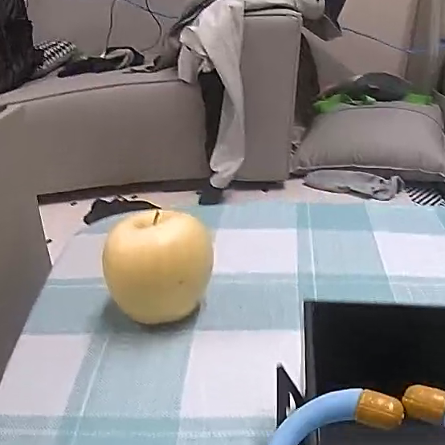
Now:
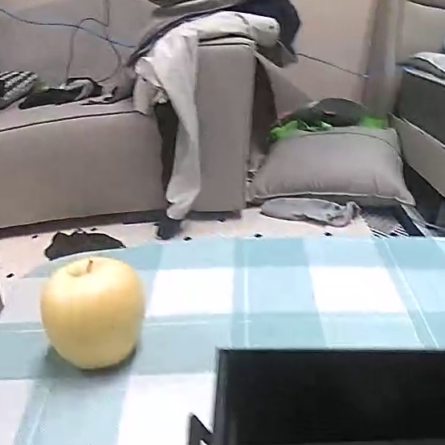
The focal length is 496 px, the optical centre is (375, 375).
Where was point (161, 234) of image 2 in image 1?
[205, 202]
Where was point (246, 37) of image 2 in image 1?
[292, 9]
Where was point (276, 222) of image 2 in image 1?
[320, 193]
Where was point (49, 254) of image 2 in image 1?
[88, 220]
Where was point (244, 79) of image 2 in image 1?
[290, 50]
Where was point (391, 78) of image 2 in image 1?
[435, 54]
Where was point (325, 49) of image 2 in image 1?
[369, 24]
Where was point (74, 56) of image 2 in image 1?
[113, 27]
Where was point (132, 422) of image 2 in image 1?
[198, 377]
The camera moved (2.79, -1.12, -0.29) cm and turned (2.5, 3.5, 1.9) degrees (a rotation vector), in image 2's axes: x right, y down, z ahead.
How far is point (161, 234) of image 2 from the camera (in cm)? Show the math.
Match in image 1: (205, 202)
Lens distortion: too large to triangulate
Depth ~ 117.5 cm
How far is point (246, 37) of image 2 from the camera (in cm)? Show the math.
Match in image 1: (292, 9)
Lens distortion: too large to triangulate
Depth ~ 101.4 cm
